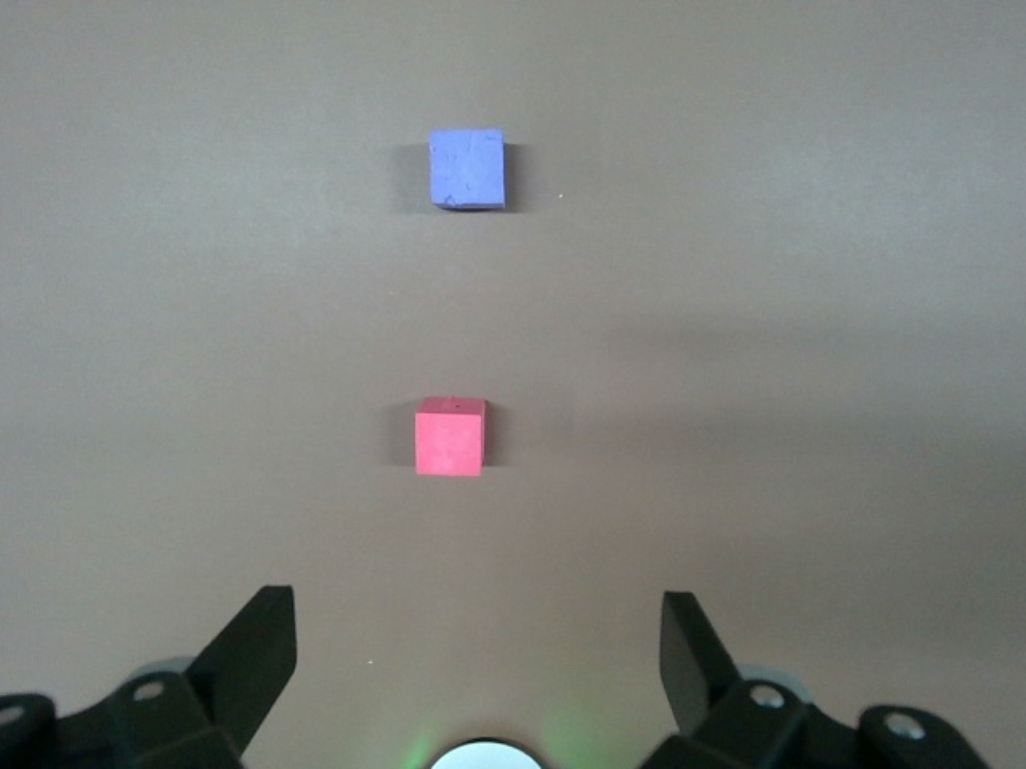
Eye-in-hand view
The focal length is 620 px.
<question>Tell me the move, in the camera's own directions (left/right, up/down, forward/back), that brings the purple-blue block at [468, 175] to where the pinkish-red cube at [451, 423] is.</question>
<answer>left by 19 mm, down by 209 mm, forward by 46 mm</answer>
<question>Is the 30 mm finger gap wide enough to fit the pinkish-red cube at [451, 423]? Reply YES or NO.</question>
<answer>NO</answer>
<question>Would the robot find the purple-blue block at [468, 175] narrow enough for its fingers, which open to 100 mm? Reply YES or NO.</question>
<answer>YES</answer>
